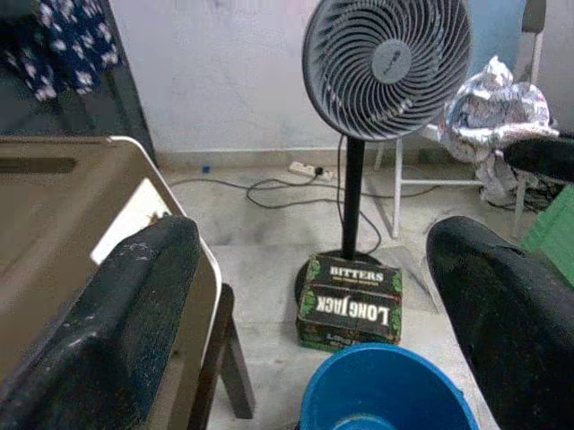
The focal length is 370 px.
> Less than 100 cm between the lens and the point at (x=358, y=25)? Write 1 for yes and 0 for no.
1
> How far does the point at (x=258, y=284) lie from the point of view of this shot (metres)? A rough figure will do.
1.04 m.
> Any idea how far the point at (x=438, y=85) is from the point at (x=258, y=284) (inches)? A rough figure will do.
27 in.
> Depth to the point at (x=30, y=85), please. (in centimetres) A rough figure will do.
77 cm.
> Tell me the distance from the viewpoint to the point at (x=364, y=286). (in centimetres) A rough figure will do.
86 cm.
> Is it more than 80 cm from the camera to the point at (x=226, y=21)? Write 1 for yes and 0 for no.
1
